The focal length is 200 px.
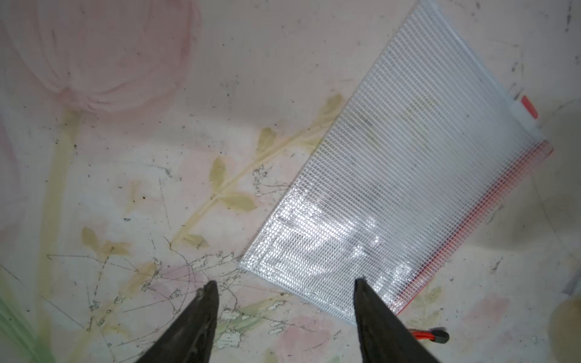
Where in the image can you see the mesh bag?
(409,188)

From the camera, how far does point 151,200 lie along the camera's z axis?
0.163 metres

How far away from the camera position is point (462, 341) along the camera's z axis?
24.7 centimetres

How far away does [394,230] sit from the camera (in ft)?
0.630

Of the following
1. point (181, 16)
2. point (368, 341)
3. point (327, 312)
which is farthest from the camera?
point (327, 312)

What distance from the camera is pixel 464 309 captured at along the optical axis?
0.232 metres

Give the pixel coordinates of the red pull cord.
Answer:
(430, 335)

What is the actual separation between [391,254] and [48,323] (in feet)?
1.072

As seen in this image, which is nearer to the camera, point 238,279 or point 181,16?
point 181,16

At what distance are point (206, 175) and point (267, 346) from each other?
0.613 ft

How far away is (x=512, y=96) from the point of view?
0.167 m

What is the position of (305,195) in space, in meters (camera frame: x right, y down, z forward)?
(0.016, 0.015, 0.174)

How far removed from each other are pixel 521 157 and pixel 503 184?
0.085ft

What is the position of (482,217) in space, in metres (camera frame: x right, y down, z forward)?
(0.191, 0.037, 0.198)

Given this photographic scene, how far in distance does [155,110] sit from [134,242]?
105 millimetres

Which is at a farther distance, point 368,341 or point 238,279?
point 238,279

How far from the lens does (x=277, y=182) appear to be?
168 millimetres

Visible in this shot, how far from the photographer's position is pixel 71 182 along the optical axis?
6.04 inches

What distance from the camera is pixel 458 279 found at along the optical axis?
218 mm
